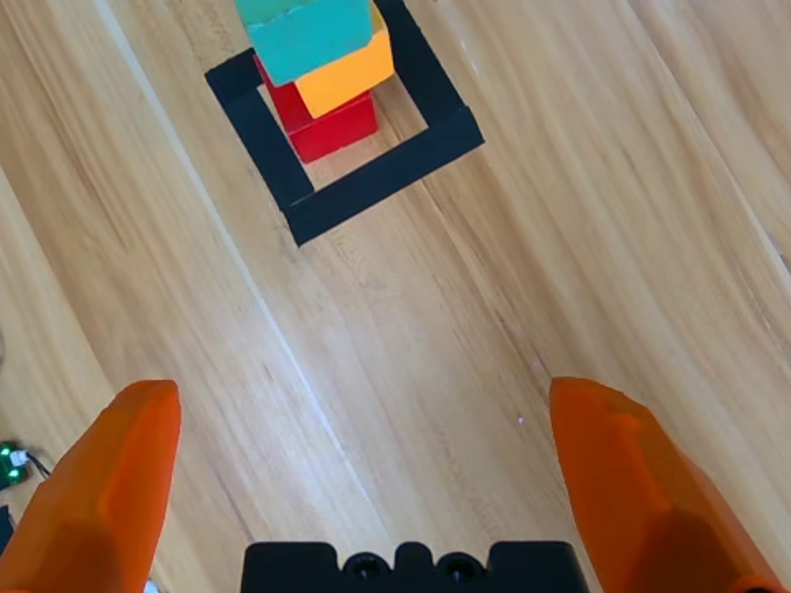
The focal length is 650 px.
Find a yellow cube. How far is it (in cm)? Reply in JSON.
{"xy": [331, 86], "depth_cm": 25.1}
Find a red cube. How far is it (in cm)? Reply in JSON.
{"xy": [349, 124], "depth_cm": 29.6}
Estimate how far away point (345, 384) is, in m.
0.315
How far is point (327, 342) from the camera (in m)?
0.316
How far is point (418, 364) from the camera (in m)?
0.310
